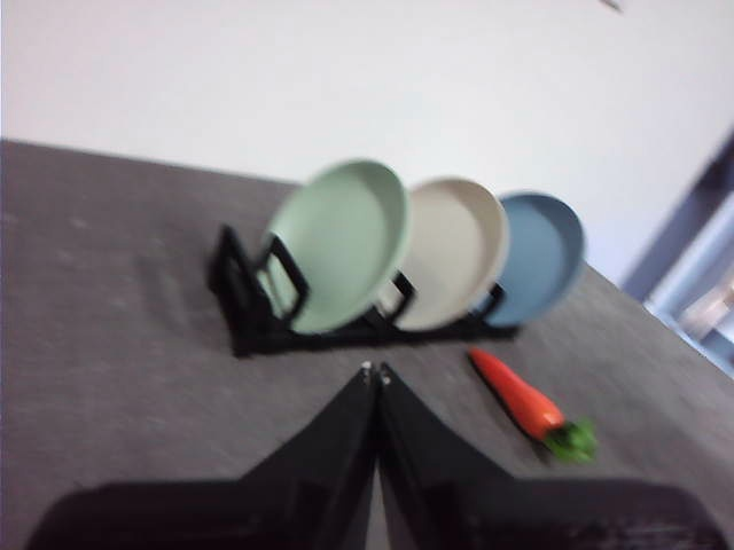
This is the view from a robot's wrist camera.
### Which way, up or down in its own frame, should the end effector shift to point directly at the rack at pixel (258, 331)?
down

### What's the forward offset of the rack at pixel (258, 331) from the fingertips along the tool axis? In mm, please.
333 millimetres

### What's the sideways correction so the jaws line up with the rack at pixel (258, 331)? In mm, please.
left: 112 millimetres

